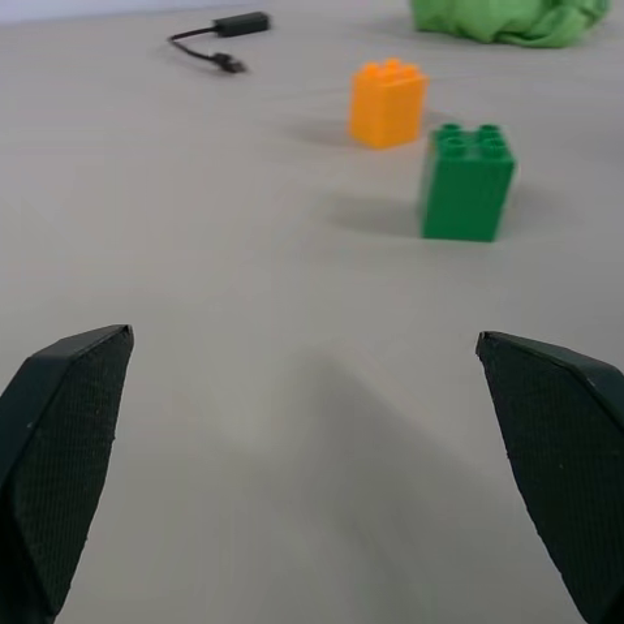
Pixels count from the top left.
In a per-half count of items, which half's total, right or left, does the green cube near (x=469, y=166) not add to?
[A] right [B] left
[B]
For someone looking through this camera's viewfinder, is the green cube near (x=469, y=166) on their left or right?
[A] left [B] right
[B]
